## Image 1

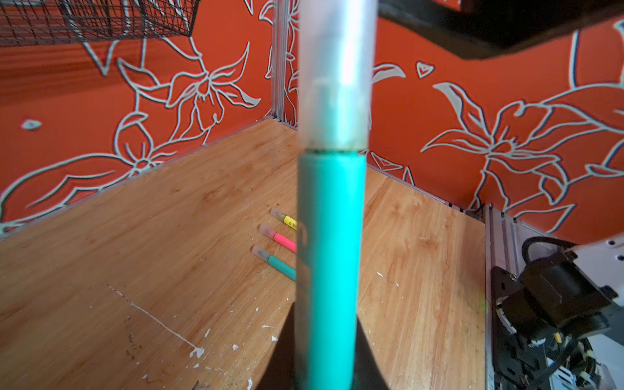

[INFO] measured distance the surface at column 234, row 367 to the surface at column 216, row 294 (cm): 9.7
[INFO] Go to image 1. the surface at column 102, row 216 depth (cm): 39.8
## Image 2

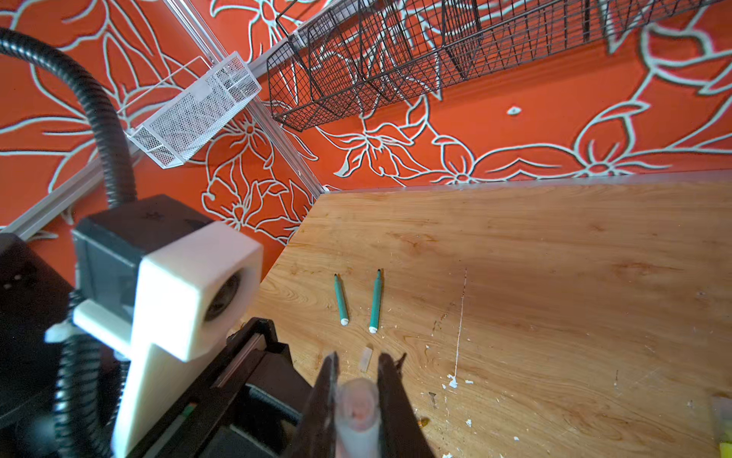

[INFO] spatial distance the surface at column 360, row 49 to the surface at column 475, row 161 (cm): 31.6
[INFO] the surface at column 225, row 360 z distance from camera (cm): 13.1
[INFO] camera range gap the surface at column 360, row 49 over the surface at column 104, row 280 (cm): 39.7
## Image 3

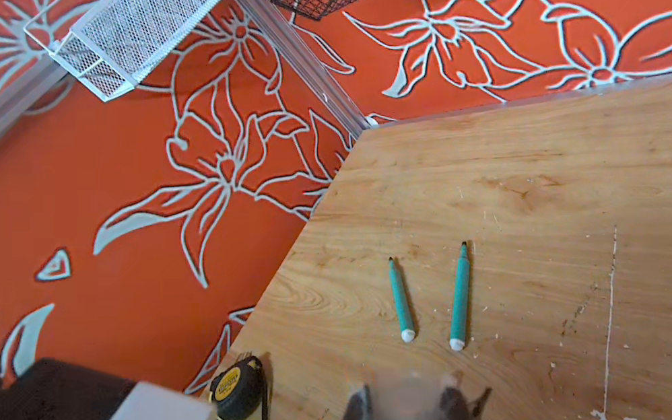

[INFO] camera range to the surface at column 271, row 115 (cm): 85.2
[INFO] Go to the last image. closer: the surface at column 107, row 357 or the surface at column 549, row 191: surface at column 549, row 191
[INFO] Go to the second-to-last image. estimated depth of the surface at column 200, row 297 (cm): 7.0
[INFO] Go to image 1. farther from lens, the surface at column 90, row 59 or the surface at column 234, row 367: surface at column 90, row 59
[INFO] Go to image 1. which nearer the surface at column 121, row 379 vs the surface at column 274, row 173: surface at column 121, row 379
